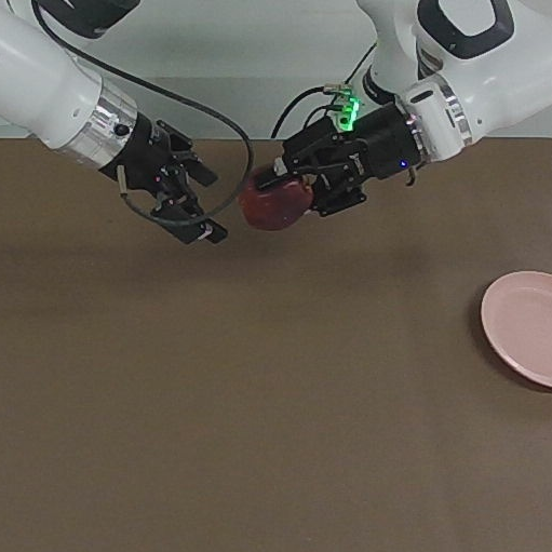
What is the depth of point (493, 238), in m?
1.106
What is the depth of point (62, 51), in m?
0.607
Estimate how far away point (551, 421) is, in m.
0.921
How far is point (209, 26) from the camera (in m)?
1.778
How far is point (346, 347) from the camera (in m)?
0.989
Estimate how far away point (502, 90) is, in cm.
66.6
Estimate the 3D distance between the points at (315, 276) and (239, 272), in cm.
12.3
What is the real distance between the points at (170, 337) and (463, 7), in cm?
57.6
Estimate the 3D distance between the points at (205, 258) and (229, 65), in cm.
99.2
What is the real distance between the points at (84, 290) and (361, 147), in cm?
50.4
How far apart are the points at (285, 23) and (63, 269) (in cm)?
107.1
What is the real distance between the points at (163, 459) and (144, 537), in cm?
10.1
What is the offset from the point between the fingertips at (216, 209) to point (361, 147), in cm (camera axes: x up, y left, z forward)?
6.1, -15.3, -6.8
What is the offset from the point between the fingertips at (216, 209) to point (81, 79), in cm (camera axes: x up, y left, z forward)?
10.9, 13.5, -16.5
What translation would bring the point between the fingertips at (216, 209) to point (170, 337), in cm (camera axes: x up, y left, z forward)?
-17.7, 5.8, 20.7
